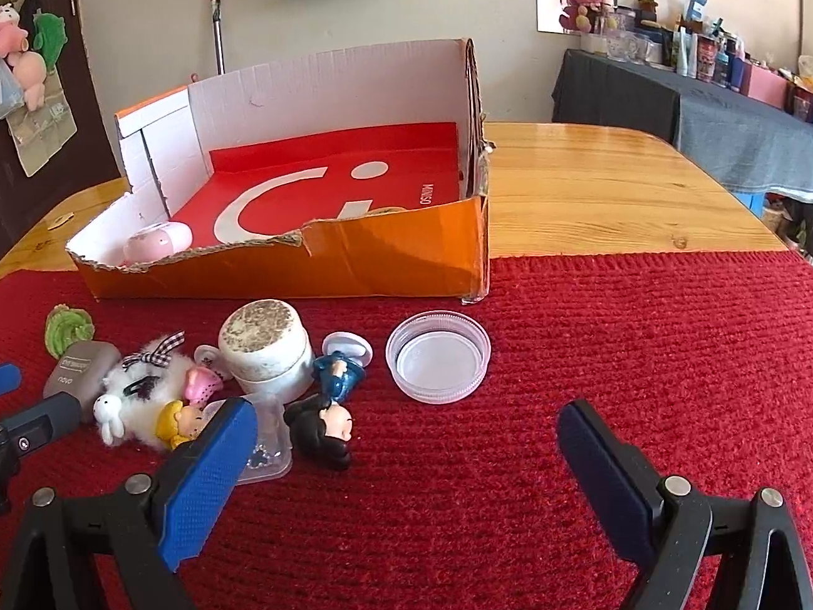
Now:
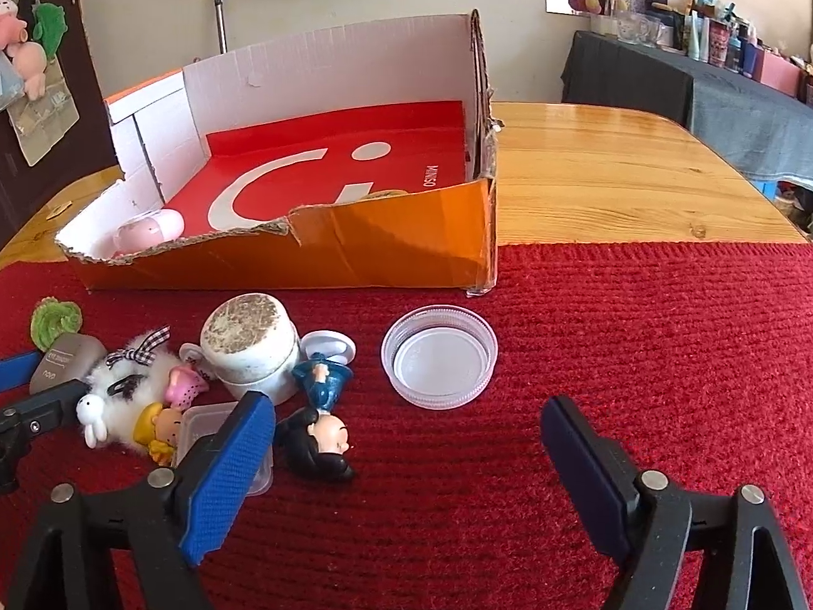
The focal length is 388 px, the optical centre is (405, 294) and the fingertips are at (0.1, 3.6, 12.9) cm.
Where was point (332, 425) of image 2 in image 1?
[339, 415]
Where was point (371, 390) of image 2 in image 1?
[375, 387]
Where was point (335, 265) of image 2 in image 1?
[341, 275]
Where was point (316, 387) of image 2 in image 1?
[333, 379]
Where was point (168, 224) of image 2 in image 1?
[178, 236]
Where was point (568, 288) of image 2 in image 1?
[555, 295]
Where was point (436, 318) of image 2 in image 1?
[435, 322]
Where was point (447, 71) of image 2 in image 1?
[442, 94]
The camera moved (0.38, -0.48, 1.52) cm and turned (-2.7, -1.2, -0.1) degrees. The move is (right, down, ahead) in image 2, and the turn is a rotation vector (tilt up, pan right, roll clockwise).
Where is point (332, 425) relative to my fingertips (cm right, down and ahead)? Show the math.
Same point in image 1: (339, 415)
Lens distortion: small
Corrected for the turn = (339, 415) rotated by (2.7, 1.2, 0.1) degrees = (348, 395)
Disparity in y = 395 - 425 = -30 px
Pixels from centre = 395 - 294 = 101 px
Depth = (focal length * move down - pixels from centre * move ahead) / disparity = (388 * (-0.48) - 101 * 1.52) / (-30) = (-186.24 - 153.52) / (-30) = -339.76 / (-30) = 11.3 cm
Right of the camera ≈ -2.2 cm
Down from the camera ≈ 4.1 cm
Offset = (right, down, depth) - fingertips = (-2.2, 4.1, 11.3) - (0.1, 3.6, 12.9) = (-2.3, 0.5, -1.6) cm
Between the fingers? maybe
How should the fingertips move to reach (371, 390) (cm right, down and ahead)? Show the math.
Same point in image 1: (375, 387)
Lens distortion: small
Corrected for the turn = (375, 387) rotated by (2.7, 1.2, 0.1) degrees = (383, 368)
Disparity in y = 368 - 390 = -22 px
Pixels from centre = 368 - 294 = 74 px
Depth = (focal length * move down - pixels from centre * move ahead) / disparity = (388 * (-0.48) - 74 * 1.52) / (-22) = (-186.24 - 112.48) / (-22) = -298.72 / (-22) = 13.6 cm
Right of the camera = (x - centre x) * depth / focal length = (371 - 405) * 13.6 / 388 = -1.2 cm
Down from the camera = (y - centre y) * depth / focal length = (390 - 294) * 13.6 / 388 = 3.4 cm
Offset = (right, down, depth) - fingertips = (-1.2, 3.4, 13.6) - (0.1, 3.6, 12.9) = (-1.3, -0.2, 0.7) cm
Between the fingers? maybe
